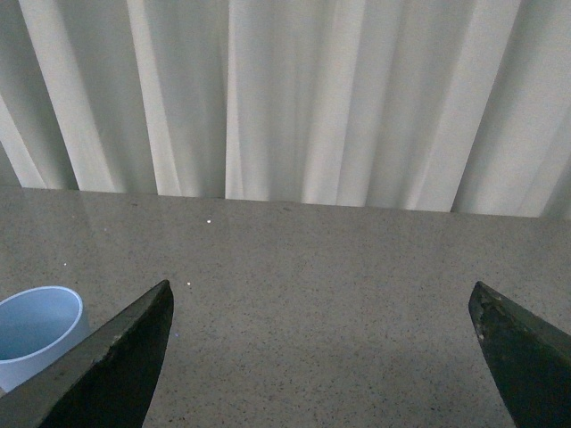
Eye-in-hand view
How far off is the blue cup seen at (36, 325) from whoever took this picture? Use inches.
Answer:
13.2 in.
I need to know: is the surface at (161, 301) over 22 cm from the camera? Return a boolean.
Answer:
False
